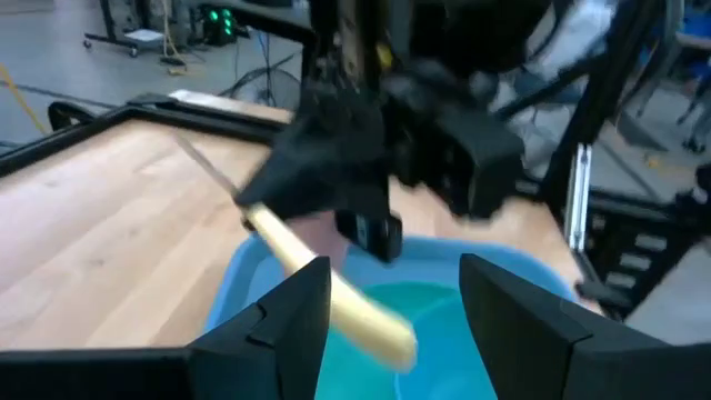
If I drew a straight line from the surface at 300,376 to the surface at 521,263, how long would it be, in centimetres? Approximately 40.0 cm.
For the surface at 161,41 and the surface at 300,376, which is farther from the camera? The surface at 161,41 sits farther back.
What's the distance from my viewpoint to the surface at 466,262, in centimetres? Close to 10.1 cm.
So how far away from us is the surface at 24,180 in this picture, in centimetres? Roughly 43.7 cm from the viewpoint.
